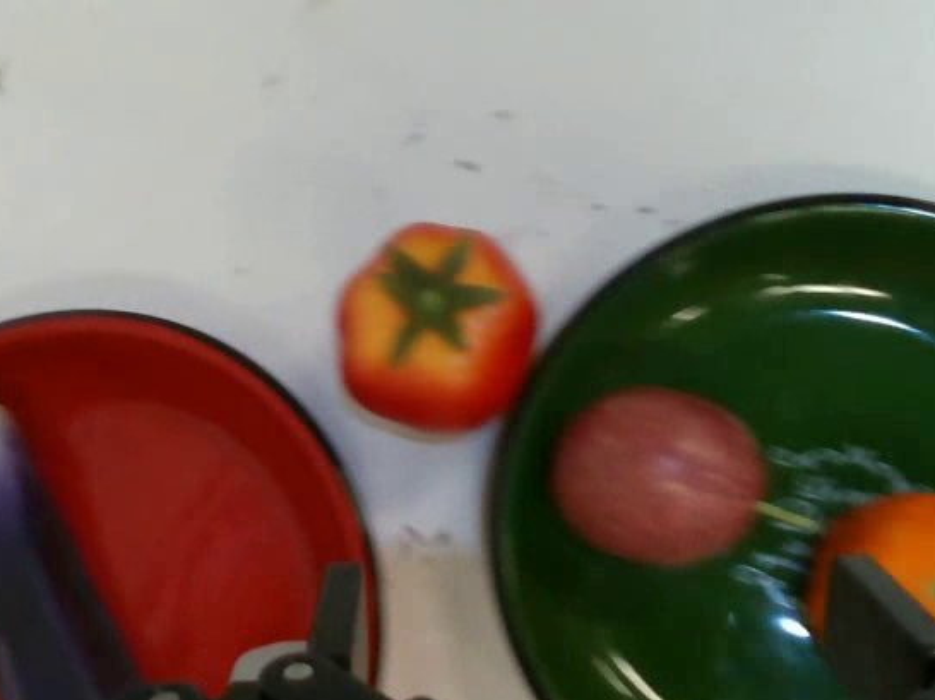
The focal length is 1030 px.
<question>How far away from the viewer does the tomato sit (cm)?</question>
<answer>34.5 cm</answer>
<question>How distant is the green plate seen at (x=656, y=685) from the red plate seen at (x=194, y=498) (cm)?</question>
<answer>18.6 cm</answer>
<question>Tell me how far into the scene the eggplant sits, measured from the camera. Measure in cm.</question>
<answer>37.7 cm</answer>
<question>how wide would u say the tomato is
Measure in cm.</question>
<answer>6.8 cm</answer>
